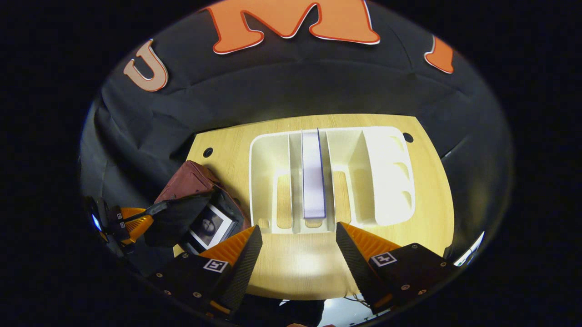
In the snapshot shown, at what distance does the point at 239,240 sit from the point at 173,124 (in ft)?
1.996

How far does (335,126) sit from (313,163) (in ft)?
1.261

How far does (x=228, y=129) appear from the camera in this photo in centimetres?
62.2

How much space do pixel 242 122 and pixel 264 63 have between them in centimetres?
35.3

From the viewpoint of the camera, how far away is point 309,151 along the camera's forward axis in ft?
0.706

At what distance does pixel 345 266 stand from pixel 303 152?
1.191ft

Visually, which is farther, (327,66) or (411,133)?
(411,133)

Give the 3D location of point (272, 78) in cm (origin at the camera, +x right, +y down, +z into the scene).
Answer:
(-5.2, -26.5, 31.7)

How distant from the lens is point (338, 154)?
376 mm

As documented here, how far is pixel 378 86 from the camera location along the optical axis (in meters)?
0.306

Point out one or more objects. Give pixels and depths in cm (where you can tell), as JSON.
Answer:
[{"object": "smooth plastic bookshelf", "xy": [332, 181]}, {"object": "wood-grain desk", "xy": [295, 267], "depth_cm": 31.3}, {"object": "shelf", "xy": [386, 181], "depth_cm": 24.0}]

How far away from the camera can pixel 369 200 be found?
0.875 feet

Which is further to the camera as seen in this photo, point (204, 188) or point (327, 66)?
point (204, 188)

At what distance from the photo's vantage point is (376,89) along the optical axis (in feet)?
1.073

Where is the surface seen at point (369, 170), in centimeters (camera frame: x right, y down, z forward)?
(15.4, 0.6, 26.1)

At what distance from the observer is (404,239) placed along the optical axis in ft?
0.924

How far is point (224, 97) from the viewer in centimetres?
37.9

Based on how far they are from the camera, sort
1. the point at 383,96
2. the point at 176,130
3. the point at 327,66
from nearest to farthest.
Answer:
1. the point at 327,66
2. the point at 383,96
3. the point at 176,130
